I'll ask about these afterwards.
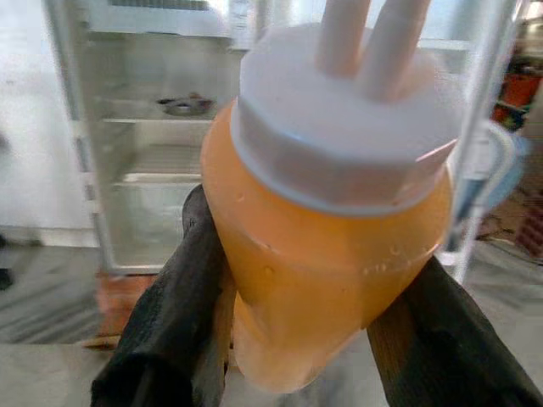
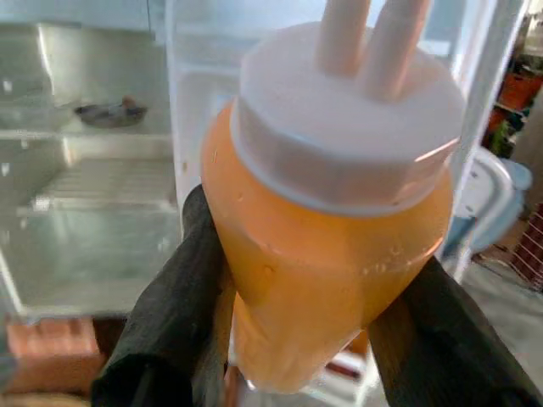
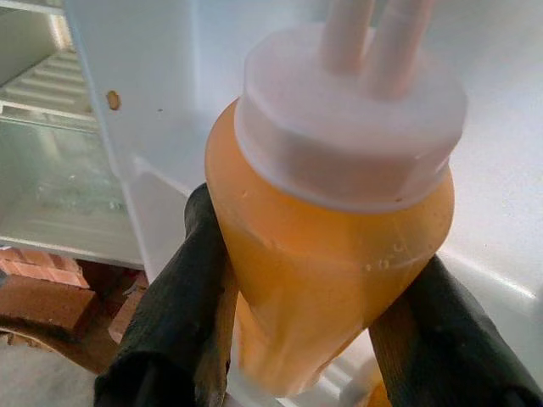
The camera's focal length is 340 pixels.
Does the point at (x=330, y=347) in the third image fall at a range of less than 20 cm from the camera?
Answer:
yes
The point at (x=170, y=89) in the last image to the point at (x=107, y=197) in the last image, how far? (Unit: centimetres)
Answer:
47.2 cm
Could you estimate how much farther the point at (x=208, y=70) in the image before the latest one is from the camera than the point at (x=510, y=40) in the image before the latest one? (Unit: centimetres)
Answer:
13.7 cm
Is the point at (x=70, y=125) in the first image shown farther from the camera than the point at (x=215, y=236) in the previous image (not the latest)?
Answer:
yes
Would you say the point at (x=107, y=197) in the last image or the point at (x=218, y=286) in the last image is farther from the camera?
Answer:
the point at (x=107, y=197) in the last image
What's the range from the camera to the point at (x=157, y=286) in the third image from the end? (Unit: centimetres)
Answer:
5.9 cm
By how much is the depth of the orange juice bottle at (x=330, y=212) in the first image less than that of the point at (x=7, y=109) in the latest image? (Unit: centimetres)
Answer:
46.7 cm
